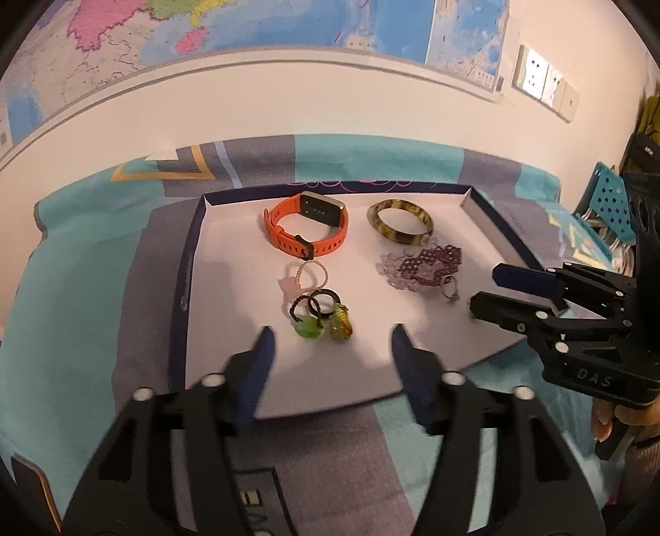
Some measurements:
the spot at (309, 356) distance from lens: 0.14 meters
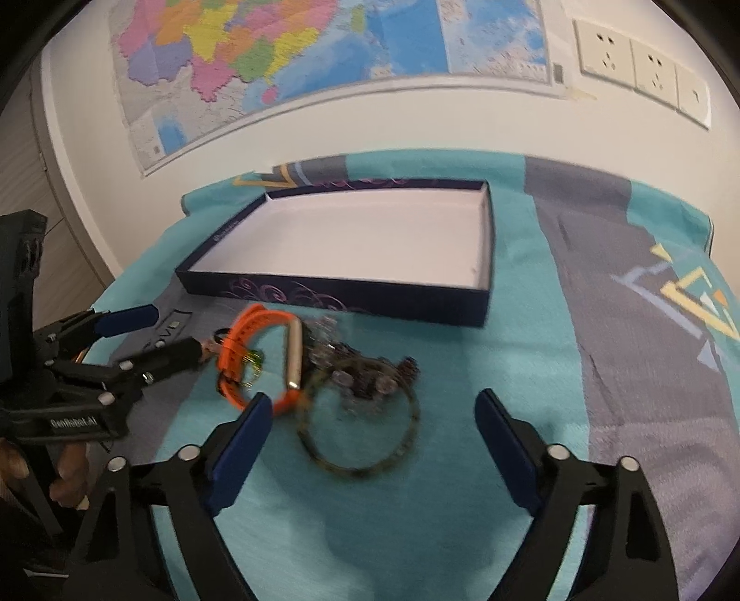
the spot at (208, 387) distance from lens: 0.17 meters
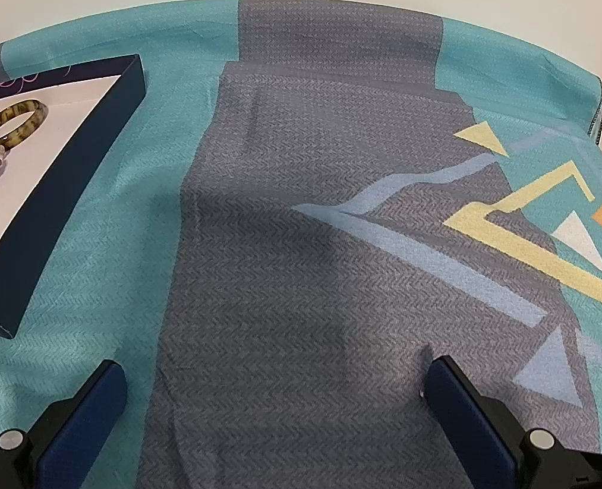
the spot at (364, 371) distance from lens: 0.11 meters
